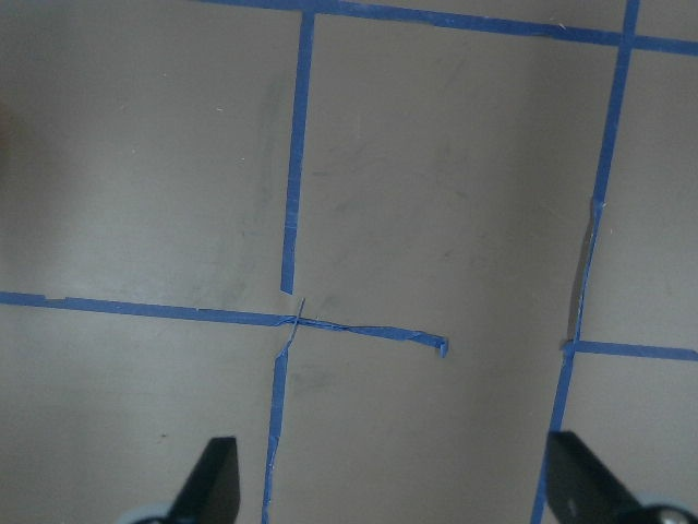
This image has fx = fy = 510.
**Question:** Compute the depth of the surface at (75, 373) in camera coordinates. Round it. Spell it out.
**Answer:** Sixteen inches.

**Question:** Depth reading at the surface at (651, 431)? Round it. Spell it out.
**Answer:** Seventeen inches.

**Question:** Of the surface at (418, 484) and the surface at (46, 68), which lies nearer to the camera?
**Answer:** The surface at (46, 68).

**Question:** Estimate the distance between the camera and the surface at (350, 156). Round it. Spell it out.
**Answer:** Fifteen inches.

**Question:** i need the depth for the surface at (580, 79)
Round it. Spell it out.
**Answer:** Fifteen inches.

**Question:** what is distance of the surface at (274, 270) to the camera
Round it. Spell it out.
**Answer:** Sixteen inches.

